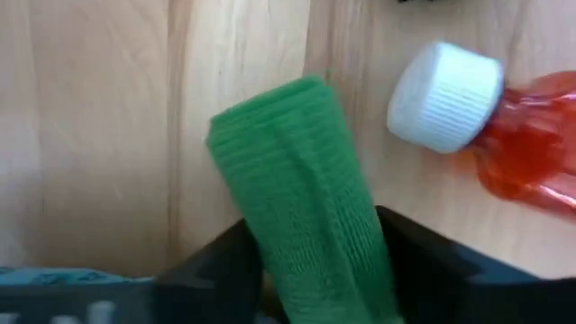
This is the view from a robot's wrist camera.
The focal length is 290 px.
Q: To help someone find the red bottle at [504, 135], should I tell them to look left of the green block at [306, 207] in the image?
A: no
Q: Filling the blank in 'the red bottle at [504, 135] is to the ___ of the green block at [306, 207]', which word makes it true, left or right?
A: right
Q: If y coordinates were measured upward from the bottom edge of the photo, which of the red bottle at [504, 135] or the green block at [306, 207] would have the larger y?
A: the red bottle
